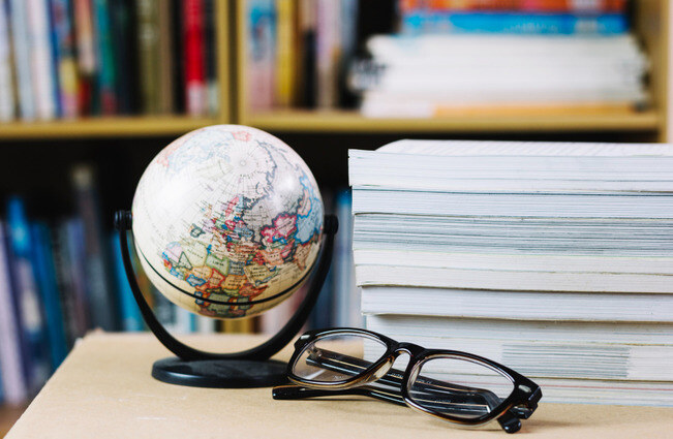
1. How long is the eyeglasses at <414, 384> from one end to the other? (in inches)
About 5.4in
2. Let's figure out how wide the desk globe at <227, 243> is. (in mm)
About 116mm
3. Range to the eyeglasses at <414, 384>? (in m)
About 0.605m
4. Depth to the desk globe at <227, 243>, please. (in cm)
About 60.6cm
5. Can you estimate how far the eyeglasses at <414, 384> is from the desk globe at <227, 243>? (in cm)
About 12.6cm
